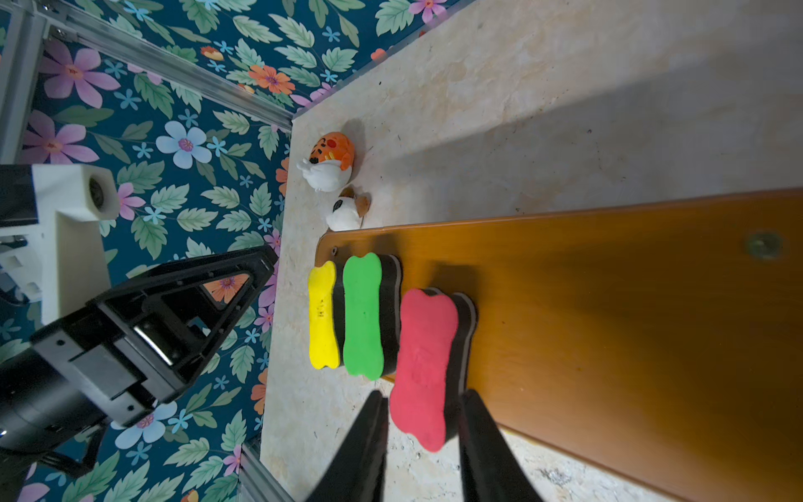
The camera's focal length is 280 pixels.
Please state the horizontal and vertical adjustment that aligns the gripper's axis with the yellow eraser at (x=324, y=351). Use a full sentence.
In the gripper's frame, pointing the fingers straight at the yellow eraser at (x=324, y=351) calls for a shift of 2.5 inches to the left and 2.5 inches down.
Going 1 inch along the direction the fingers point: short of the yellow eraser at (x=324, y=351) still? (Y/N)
Y
